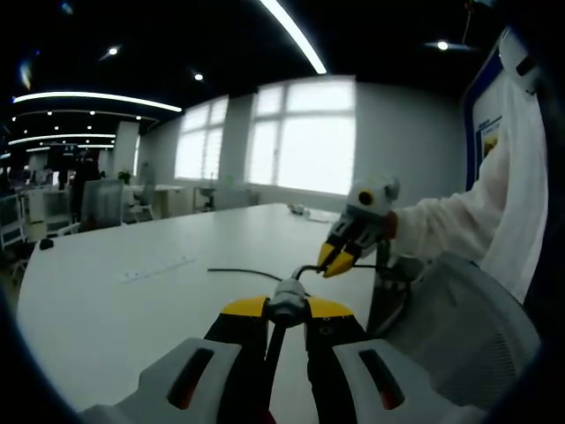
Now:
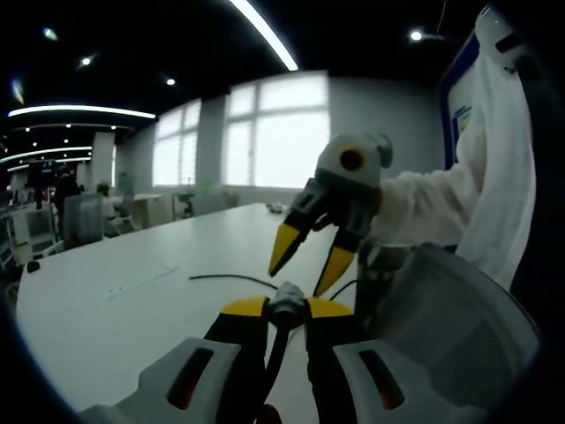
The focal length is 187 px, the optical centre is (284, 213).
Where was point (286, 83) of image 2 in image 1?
[314, 86]
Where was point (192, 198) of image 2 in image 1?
[214, 192]
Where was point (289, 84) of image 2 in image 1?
[317, 87]
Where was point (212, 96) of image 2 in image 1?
[239, 94]
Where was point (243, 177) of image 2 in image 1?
[266, 177]
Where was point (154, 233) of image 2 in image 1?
[173, 224]
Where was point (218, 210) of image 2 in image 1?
[239, 207]
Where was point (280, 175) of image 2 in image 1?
[303, 177]
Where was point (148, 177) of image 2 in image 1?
[171, 169]
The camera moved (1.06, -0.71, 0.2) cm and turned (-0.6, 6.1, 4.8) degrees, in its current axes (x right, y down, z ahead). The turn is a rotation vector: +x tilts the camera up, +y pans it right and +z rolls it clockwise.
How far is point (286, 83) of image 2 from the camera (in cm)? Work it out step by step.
Match in image 1: (314, 86)
Lens distortion: too large to triangulate
Estimated depth ≈ 218.2 cm
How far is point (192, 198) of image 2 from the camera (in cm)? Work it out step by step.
Match in image 1: (214, 192)
Lens distortion: too large to triangulate
Estimated depth ≈ 143.2 cm
